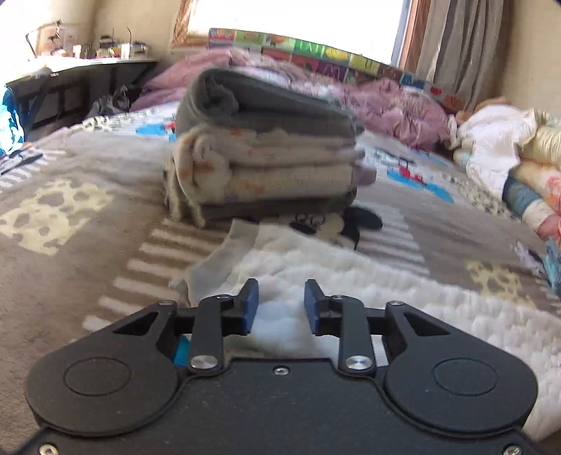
real distance the surface at (321, 41) to the surface at (451, 367) - 1.657 metres
the surface at (451, 367) depth (from camera) - 0.047 metres
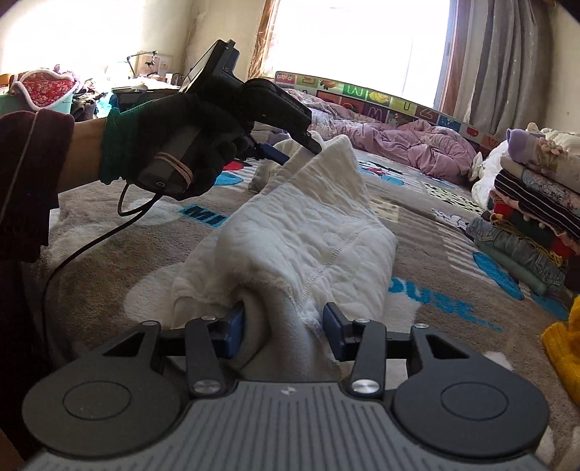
real distance the surface at (430, 245) to the surface at (204, 71) - 0.357 metres
the surface at (370, 96) depth (from camera) - 1.538 metres
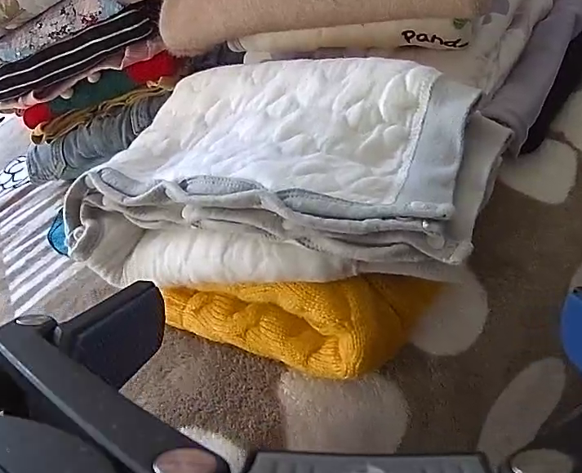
real distance the surface at (469, 38) to the surface at (463, 344) - 0.190 metres
the surface at (536, 294) depth (from camera) - 0.339 metres
